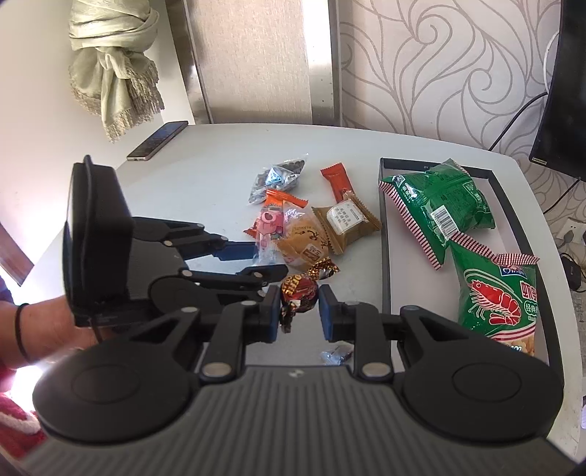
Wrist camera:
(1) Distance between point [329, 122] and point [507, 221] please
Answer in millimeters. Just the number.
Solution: 396
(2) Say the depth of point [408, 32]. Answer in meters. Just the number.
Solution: 0.391
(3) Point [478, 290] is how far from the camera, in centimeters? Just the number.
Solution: 16.0
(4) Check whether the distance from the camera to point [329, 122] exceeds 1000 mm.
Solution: nope
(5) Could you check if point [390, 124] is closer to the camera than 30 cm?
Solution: nope
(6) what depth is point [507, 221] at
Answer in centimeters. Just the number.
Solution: 25.2
